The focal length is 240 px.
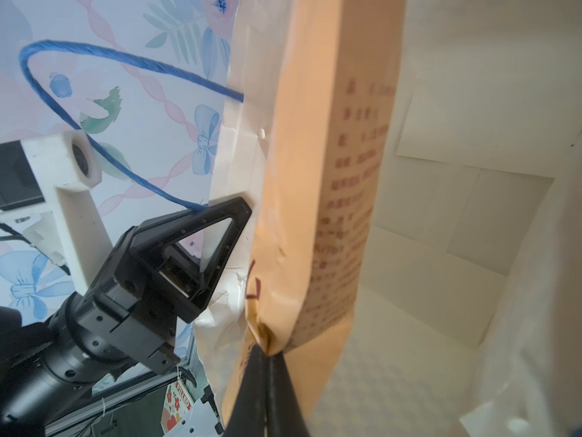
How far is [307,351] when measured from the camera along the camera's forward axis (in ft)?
0.282

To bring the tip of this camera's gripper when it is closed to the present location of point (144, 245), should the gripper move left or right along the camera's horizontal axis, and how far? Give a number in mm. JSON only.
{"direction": "left", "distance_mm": 79}

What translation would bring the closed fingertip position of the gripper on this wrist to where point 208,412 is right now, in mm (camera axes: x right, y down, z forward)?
(-116, 230, 271)

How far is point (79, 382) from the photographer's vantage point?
150mm

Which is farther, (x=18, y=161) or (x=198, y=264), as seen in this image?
(x=198, y=264)

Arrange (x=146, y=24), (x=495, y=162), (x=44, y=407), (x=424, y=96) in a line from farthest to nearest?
(x=146, y=24) → (x=424, y=96) → (x=495, y=162) → (x=44, y=407)

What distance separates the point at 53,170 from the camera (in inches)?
4.55

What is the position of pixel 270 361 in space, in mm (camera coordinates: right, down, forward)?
(-7, 41, 75)

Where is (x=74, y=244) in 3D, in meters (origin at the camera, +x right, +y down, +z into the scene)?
(-0.123, 0.014, 0.126)

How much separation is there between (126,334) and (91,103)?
0.411 m

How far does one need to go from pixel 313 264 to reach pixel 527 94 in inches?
13.02

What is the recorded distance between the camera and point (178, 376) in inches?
27.04

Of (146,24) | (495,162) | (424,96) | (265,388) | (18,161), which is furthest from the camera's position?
(146,24)

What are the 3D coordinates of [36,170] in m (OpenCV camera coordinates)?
(-0.132, -0.024, 0.113)

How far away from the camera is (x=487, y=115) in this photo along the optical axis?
0.292 meters

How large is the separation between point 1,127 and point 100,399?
598mm

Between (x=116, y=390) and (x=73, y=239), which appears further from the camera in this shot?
(x=116, y=390)

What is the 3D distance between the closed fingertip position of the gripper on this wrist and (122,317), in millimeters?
89

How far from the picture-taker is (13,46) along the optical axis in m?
0.288

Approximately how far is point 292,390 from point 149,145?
509 mm

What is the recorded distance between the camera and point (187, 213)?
163mm

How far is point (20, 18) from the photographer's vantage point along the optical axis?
0.287m

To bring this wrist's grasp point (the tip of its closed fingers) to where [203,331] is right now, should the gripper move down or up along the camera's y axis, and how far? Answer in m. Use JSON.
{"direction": "down", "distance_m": 0.030}

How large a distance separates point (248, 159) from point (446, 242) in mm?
272

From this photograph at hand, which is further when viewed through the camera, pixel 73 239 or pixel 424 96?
pixel 424 96

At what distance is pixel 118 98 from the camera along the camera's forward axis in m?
0.394

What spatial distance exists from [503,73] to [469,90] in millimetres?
28
